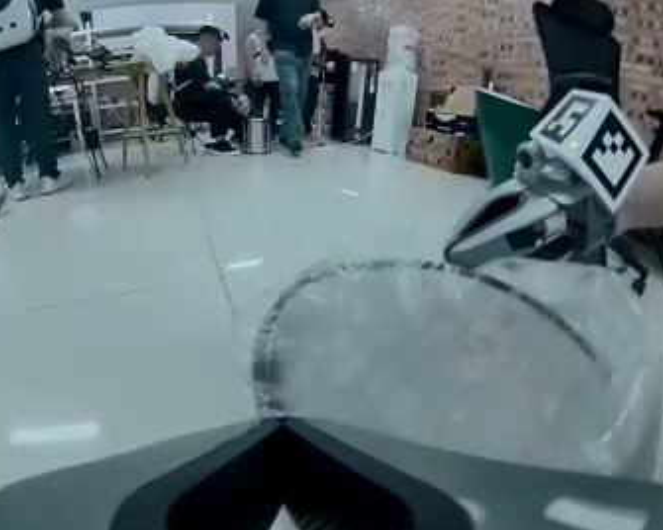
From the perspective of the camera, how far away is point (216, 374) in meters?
0.44

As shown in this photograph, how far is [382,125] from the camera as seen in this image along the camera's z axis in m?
2.92

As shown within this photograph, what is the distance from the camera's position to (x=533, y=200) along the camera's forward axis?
0.791 ft

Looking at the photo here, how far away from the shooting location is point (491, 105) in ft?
5.56

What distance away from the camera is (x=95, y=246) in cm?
78.3

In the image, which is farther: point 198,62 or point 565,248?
point 198,62

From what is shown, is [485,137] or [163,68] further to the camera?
[485,137]

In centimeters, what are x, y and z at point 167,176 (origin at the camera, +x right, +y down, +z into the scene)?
(-97.1, -54.5, 159.5)

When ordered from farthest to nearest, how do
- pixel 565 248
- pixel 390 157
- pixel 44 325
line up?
pixel 390 157 → pixel 44 325 → pixel 565 248

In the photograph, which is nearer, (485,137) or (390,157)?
(485,137)

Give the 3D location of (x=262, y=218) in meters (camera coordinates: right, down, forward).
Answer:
(-0.254, -0.175, 1.080)

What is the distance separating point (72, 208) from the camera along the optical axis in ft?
3.58

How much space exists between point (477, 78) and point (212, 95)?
7.306 ft

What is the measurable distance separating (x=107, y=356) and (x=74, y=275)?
38.1 centimetres

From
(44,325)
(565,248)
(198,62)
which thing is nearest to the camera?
(565,248)

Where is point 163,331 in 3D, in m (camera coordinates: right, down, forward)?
(-0.321, 0.127, 0.508)

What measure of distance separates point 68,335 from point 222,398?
0.37 meters

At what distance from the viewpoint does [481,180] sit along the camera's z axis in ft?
7.32

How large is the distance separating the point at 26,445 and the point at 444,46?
141.42 inches

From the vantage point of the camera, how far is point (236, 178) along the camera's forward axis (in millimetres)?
1598

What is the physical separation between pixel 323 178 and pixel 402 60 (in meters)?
1.89

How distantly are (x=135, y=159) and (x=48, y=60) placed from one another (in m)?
1.13

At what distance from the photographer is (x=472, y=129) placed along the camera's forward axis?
219.2cm
